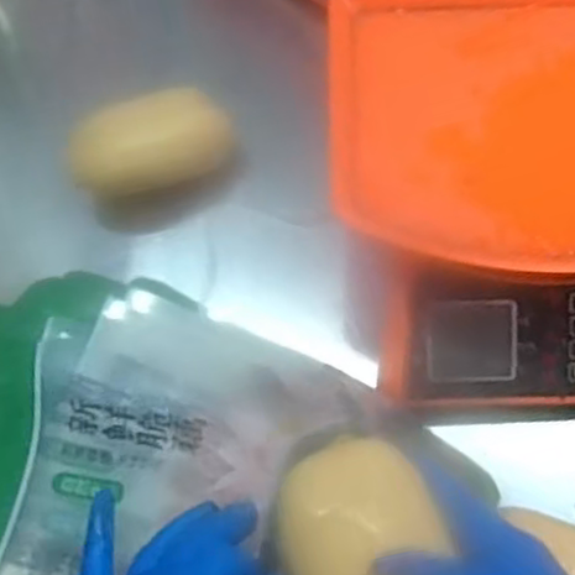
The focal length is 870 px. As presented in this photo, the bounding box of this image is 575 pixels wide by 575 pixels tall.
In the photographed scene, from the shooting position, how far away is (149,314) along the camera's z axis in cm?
62.0

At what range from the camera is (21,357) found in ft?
1.995

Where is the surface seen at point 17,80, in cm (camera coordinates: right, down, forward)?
(-29.0, -22.4, 94.7)

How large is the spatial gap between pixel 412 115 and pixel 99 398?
0.285 meters

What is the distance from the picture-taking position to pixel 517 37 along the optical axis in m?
0.580

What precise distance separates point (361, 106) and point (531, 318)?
0.578 feet

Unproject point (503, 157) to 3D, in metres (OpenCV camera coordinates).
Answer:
(0.141, -0.085, 0.553)

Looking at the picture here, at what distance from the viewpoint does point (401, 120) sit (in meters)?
0.560

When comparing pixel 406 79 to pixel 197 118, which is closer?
pixel 406 79

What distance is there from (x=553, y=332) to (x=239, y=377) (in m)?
0.213

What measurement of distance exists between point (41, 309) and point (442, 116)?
0.309m

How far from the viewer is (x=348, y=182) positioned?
0.539 metres

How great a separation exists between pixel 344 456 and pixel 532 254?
174 mm

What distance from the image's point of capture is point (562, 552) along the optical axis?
0.511m

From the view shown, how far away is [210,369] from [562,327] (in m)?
0.238

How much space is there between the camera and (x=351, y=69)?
1.851 feet

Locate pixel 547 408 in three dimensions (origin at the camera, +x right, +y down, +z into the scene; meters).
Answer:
(0.169, 0.078, 0.560)

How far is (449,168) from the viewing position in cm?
55.0

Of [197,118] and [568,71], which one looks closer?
[568,71]

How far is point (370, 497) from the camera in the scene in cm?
44.3
